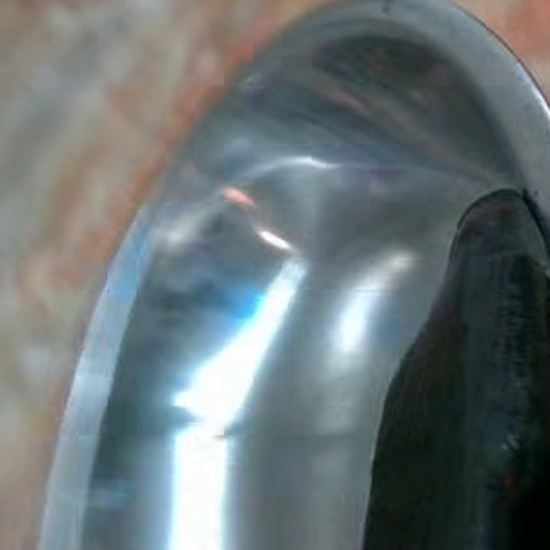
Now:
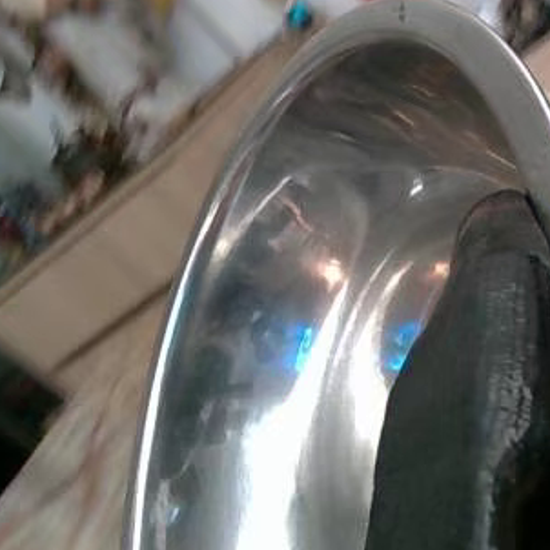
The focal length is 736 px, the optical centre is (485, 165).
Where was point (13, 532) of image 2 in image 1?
out of view
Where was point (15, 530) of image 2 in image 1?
out of view
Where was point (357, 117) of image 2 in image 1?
moved
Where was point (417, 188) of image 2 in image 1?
moved
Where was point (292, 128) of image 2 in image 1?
moved
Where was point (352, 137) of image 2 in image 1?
moved
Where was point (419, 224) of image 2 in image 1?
moved
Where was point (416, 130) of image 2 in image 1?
moved
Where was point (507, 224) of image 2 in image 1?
on the gripper
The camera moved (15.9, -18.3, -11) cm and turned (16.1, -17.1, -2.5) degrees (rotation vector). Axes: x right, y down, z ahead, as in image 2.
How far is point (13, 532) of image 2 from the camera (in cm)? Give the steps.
Same point in image 1: out of view, so can't triangulate
Depth ≈ 75.9 cm
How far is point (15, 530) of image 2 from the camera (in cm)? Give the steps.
Same point in image 1: out of view, so can't triangulate
Depth ≈ 76.0 cm
